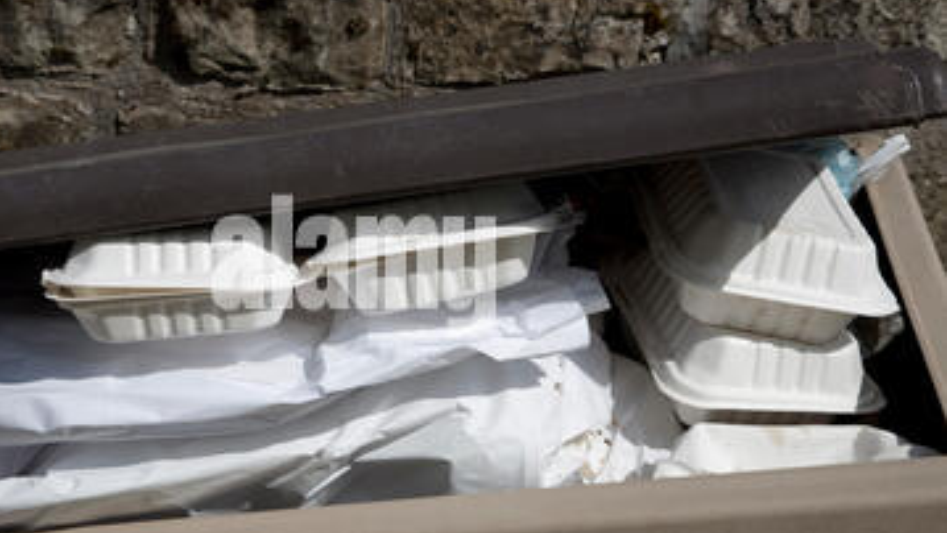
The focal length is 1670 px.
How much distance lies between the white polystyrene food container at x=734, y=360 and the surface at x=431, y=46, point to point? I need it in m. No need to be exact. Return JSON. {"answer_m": 0.32}
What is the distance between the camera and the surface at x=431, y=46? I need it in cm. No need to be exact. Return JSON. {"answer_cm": 118}
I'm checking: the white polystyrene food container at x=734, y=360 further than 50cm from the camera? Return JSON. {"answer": true}
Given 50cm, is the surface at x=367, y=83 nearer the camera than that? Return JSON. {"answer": false}
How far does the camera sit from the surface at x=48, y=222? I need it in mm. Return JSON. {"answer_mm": 897}
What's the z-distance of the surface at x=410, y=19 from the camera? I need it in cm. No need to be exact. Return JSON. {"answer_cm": 117}
